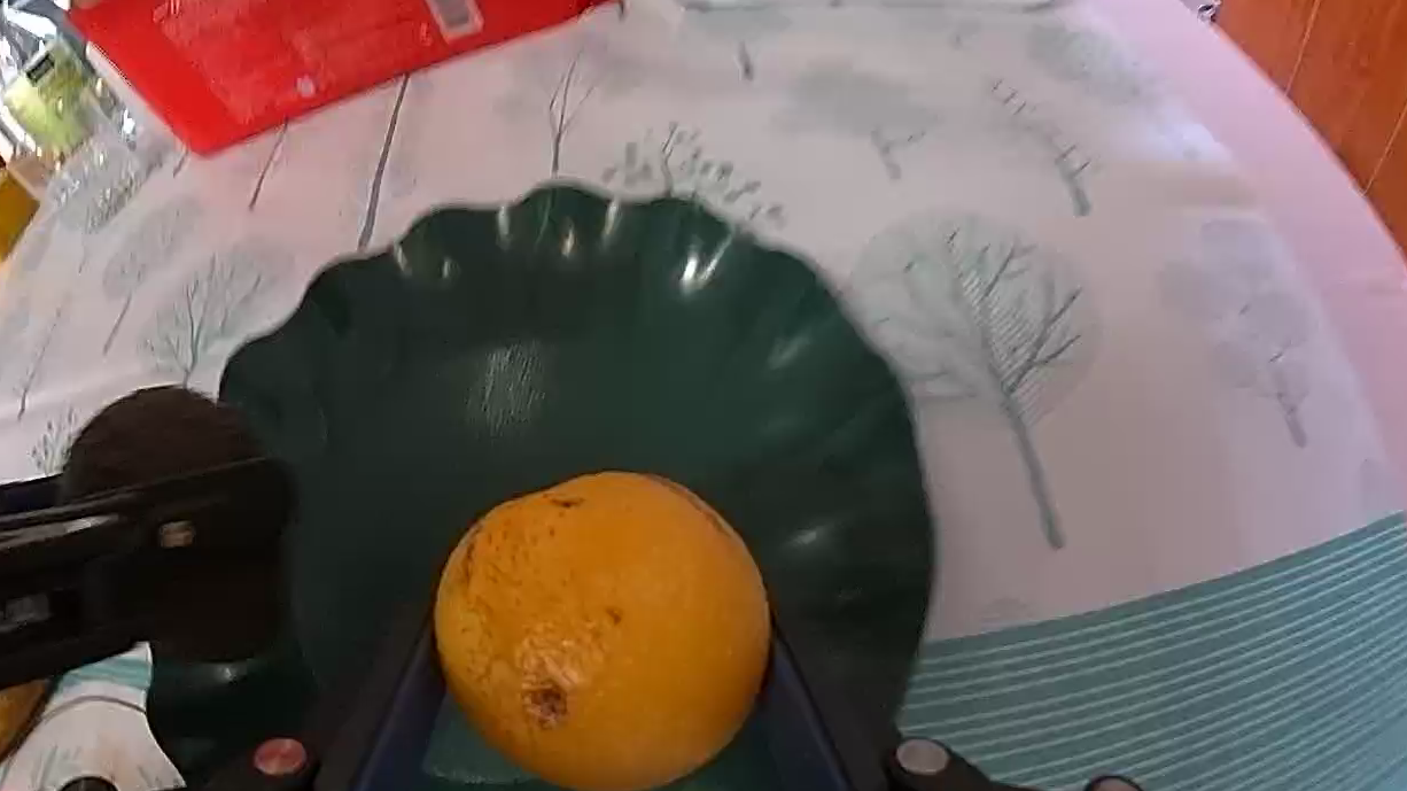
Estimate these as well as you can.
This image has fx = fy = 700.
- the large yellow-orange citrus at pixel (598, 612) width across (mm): 51
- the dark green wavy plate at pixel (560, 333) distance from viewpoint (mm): 224
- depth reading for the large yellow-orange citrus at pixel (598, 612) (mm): 95
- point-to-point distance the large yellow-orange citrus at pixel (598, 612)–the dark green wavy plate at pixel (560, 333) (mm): 141
